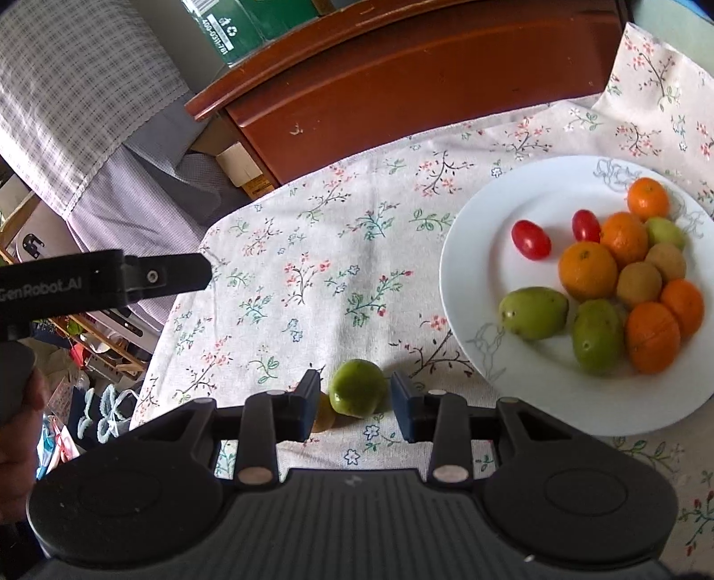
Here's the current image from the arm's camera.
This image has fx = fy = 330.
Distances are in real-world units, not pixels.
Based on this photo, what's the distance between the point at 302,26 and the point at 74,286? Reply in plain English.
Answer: Looks like 273mm.
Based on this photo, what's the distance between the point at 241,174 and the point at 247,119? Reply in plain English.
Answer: Around 216mm.
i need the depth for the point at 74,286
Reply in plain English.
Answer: The point at 74,286 sits about 86mm away.
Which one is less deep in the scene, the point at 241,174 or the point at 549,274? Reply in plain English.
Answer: The point at 549,274 is nearer the lens.
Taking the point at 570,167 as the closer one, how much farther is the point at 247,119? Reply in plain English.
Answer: About 115mm further away.
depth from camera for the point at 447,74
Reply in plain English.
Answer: Looks like 252mm.
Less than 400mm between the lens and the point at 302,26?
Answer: Yes
